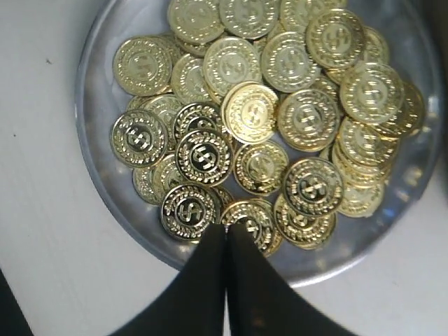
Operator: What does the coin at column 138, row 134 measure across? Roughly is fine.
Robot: Best guess: 34 millimeters.
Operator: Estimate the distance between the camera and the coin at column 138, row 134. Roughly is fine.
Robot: The camera is 199 millimeters from the coin at column 138, row 134.
